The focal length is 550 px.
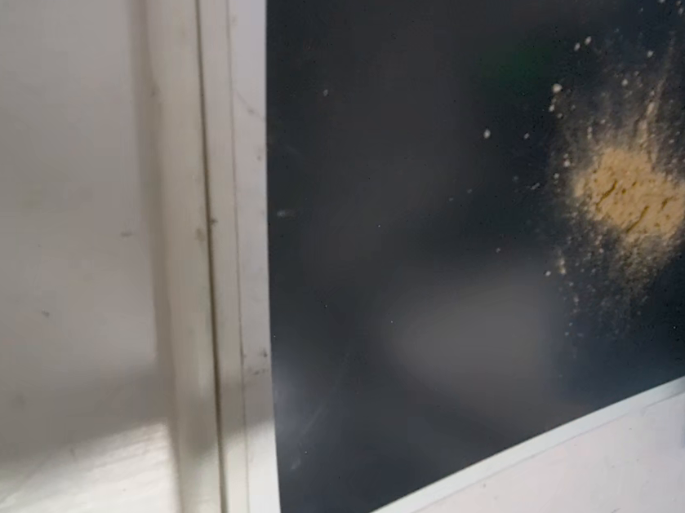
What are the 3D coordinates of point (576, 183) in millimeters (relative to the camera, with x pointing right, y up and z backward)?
(64, 18, -167)

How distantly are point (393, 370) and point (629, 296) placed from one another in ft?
0.321

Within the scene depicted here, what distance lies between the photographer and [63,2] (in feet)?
0.278

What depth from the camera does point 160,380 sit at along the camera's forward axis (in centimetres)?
10.4

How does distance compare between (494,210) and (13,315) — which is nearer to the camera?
(13,315)

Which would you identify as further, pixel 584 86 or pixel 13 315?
pixel 584 86

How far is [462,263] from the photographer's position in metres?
0.147

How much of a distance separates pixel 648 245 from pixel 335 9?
5.38 inches

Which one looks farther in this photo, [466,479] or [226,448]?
[466,479]

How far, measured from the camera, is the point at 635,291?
197 mm

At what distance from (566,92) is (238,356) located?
10.7 centimetres

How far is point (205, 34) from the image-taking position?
9.9 centimetres

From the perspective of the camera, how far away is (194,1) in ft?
0.318

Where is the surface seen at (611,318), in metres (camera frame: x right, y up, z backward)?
(0.087, -0.020, -0.193)

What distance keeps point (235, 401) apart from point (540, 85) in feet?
0.345

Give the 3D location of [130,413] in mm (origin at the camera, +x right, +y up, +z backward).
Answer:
(-42, -29, -102)

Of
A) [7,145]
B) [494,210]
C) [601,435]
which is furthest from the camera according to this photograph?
[601,435]

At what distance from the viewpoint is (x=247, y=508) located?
12.2 centimetres

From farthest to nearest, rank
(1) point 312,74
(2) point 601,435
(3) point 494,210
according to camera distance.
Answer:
(2) point 601,435 > (3) point 494,210 > (1) point 312,74

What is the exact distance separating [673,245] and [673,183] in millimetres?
21

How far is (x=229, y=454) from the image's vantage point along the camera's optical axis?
0.382ft

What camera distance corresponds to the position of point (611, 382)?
203 millimetres

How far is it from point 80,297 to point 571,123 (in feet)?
0.433
